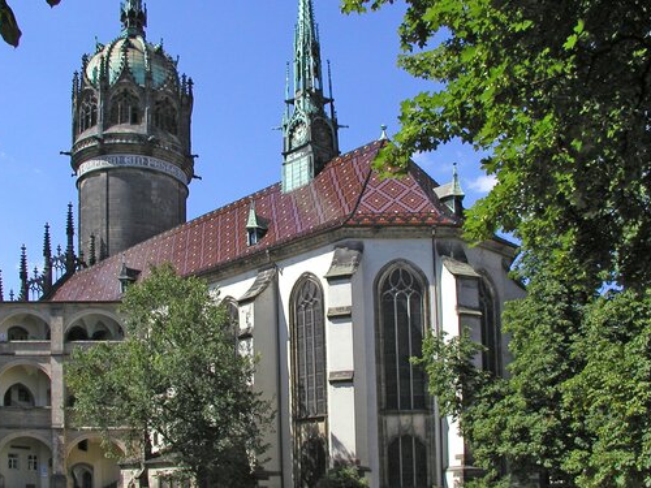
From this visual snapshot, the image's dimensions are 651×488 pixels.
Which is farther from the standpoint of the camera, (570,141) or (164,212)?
(164,212)

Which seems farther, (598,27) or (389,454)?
(389,454)

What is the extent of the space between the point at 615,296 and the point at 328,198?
53.3ft

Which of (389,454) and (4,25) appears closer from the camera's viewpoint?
(4,25)

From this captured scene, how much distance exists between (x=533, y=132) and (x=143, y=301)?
2298 cm

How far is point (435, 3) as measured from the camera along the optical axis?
499 inches

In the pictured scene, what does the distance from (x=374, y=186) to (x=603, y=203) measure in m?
26.4

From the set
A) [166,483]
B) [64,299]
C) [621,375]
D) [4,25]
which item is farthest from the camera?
[64,299]

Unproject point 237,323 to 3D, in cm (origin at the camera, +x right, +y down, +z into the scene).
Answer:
(-309, 279, 3715)

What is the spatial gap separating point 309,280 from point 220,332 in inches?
252

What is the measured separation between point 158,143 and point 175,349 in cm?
2720

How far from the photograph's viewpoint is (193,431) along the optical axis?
30.6 m

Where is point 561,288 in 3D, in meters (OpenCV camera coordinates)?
(6.15, 1.15, 27.66)

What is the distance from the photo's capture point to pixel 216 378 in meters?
31.1

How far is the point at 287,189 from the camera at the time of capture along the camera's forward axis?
142 ft

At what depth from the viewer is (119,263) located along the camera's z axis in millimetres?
52222

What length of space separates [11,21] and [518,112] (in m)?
6.87

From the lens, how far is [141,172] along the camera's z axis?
5641 centimetres

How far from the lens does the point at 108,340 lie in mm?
48943

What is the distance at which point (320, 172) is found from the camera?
138 ft

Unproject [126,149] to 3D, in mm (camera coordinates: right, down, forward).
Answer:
(-10565, -5057, 56218)

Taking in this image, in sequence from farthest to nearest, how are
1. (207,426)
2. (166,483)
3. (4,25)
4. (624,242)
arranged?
1. (166,483)
2. (207,426)
3. (624,242)
4. (4,25)

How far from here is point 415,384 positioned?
35.3 meters
